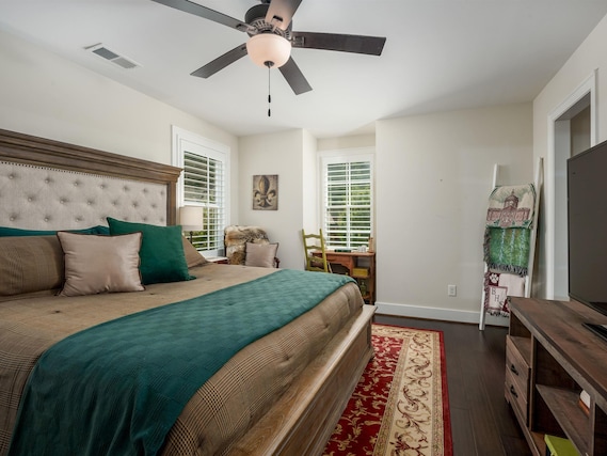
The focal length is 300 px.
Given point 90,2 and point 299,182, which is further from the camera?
point 299,182

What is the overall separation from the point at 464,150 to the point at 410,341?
2.25 metres

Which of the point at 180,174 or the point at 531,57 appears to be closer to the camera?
the point at 531,57

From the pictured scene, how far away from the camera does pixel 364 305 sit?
250 centimetres

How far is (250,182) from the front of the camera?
15.1 feet

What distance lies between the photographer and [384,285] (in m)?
3.87

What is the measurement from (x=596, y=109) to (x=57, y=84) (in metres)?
3.94

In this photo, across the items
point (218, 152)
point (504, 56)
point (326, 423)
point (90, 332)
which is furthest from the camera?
point (218, 152)

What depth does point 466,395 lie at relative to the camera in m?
2.01

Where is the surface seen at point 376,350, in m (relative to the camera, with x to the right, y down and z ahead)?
(0.65, 1.10, 2.70)

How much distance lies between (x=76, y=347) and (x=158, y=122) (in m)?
2.85

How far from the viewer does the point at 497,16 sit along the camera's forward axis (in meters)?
1.93

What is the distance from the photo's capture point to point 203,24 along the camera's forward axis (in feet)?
6.65

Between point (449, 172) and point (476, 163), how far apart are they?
0.29 m

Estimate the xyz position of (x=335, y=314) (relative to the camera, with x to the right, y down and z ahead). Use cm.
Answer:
(20, 52, 183)

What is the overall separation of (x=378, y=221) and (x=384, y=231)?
15 centimetres

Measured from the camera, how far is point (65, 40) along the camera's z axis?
221 cm

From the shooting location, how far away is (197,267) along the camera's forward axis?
9.14 feet

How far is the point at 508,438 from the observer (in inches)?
63.0

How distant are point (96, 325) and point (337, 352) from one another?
1.14m

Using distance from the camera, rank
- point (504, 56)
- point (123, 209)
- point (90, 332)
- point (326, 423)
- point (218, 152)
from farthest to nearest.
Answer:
point (218, 152)
point (123, 209)
point (504, 56)
point (326, 423)
point (90, 332)

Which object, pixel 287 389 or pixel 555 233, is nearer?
pixel 287 389

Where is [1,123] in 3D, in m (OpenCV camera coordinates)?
(-2.09, -0.73, 2.13)
